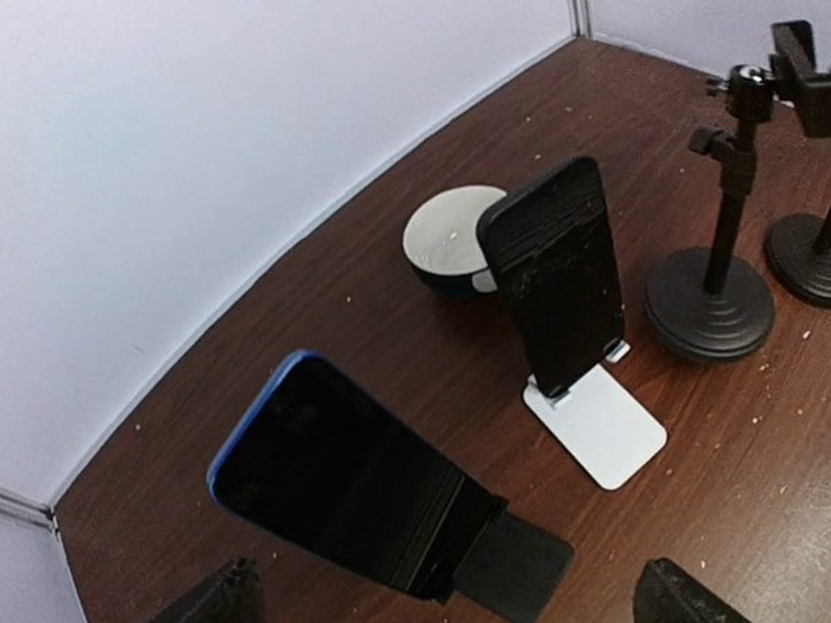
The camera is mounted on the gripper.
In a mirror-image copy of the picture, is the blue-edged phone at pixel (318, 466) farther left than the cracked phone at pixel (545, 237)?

no

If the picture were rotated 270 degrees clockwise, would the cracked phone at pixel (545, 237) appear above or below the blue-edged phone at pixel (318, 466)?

above

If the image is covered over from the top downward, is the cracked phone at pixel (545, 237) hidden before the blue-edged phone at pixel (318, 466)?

yes

